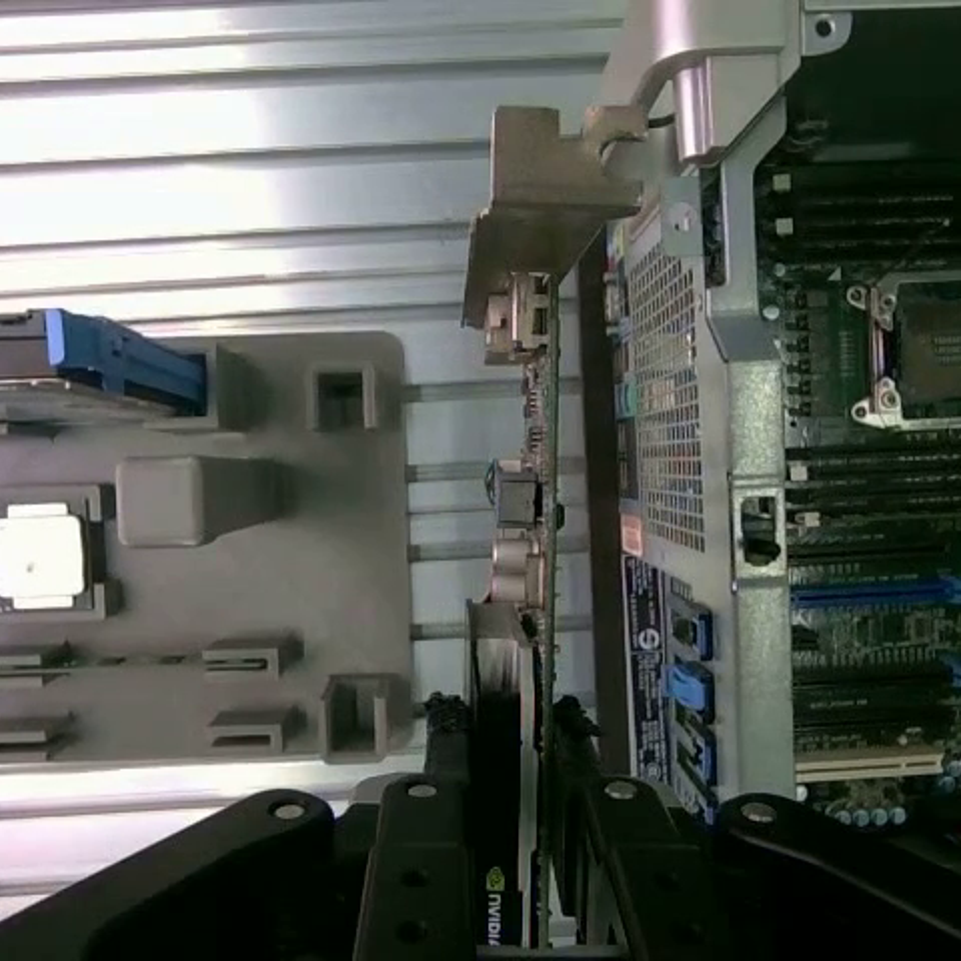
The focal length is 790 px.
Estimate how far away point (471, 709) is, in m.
0.145
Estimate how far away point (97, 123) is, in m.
0.387
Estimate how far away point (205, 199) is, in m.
0.389
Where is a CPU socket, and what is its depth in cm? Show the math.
Position in the image: (955, 335)
Edge pixels: (946, 271), (949, 427)
Size in pixels = √((949 − 946)² + (427 − 271)²) = 156 px
Actual size ≈ 7.5 cm
Distance from the camera = focal length × actual size ÷ size in pixels = 790 × 7.5 ÷ 156 = 38.0 cm
